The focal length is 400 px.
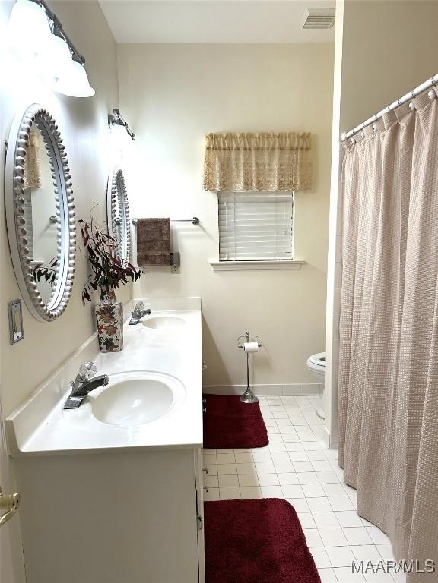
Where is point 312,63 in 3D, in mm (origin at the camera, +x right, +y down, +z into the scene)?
(706, -1731, 3008)

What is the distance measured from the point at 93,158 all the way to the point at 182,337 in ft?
3.63

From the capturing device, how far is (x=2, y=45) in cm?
114

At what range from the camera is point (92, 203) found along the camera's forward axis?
2082mm

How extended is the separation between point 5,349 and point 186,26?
2554 mm

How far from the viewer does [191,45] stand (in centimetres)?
296

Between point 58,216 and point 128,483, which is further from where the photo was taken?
point 58,216

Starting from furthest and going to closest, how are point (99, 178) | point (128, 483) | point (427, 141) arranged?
point (99, 178) → point (427, 141) → point (128, 483)

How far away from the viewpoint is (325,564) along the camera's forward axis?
169cm

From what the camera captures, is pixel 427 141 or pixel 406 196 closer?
pixel 427 141

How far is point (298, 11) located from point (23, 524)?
3.03 m

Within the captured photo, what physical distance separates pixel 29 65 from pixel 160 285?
6.66 ft

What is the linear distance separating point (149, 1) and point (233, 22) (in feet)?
1.92

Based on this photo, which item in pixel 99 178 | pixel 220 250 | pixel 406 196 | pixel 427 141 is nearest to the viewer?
pixel 427 141

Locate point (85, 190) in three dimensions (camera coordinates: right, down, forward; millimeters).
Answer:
(-660, -502, 1964)

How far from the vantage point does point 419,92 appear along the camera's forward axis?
4.64ft

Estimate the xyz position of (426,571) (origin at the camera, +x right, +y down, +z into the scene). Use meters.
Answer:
(0.74, 1.00, 1.41)

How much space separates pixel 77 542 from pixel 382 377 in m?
1.38

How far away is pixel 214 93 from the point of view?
3020 mm

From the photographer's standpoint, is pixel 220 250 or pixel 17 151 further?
pixel 220 250

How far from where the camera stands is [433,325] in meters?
1.34

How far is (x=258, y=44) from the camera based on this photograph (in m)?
2.97

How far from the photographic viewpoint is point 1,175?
1.15m
